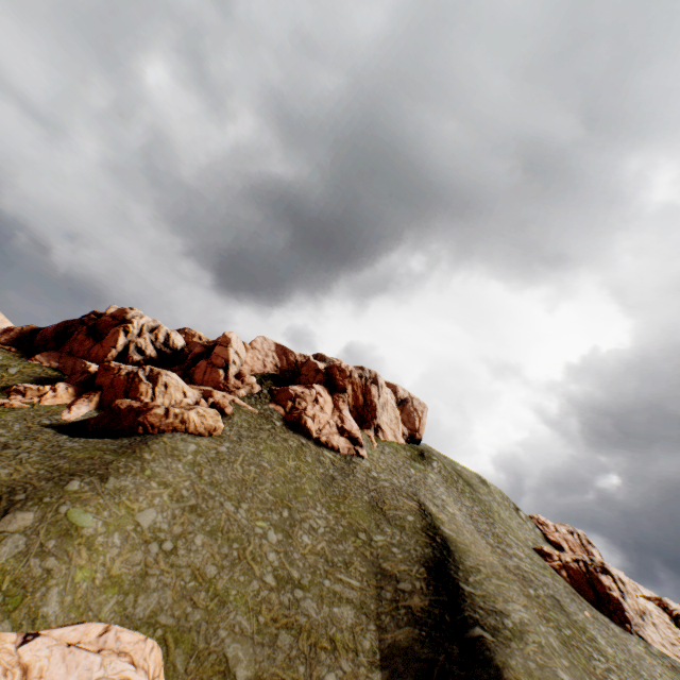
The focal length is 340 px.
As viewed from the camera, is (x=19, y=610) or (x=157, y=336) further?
(x=157, y=336)

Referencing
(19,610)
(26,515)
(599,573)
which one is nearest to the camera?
(19,610)

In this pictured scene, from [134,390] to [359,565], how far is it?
2939cm

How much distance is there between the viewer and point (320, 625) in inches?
776

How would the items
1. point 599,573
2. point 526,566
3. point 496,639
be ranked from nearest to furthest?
1. point 496,639
2. point 526,566
3. point 599,573

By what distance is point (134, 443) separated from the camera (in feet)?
91.4

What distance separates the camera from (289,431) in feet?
142

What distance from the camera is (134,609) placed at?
16656 mm

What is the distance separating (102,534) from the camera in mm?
18766

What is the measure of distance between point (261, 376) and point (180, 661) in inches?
1587

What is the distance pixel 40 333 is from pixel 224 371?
2444 cm

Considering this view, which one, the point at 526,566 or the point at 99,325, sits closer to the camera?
the point at 526,566

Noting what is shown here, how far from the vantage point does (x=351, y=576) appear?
24.5 metres

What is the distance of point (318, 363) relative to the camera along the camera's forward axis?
57.7 metres

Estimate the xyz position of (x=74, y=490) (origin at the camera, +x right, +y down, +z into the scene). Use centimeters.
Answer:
(-1574, 893, 2019)

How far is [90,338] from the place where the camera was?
46.9 meters

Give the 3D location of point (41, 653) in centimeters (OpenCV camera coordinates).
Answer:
(-848, 894, 968)

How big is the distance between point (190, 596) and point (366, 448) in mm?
33633

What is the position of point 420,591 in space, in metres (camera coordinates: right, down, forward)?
(5.50, 17.23, 23.31)

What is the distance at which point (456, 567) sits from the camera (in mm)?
26000

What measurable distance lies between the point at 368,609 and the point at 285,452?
18.9 m

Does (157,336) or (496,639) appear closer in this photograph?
(496,639)

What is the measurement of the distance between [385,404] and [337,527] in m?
32.7
